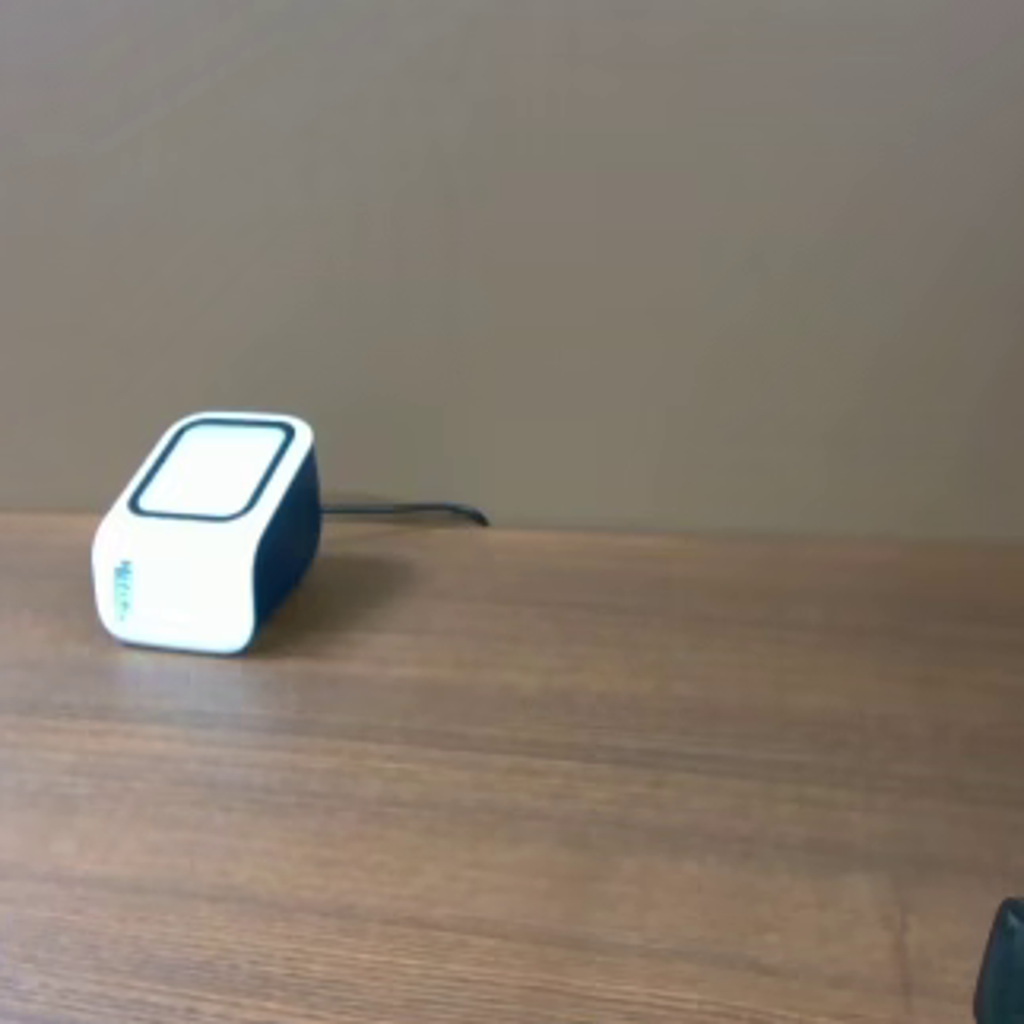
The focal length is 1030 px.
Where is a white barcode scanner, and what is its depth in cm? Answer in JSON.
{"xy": [210, 527], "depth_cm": 50.0}
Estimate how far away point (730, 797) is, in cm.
39.7
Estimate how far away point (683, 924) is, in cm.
33.9
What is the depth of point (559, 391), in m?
0.598
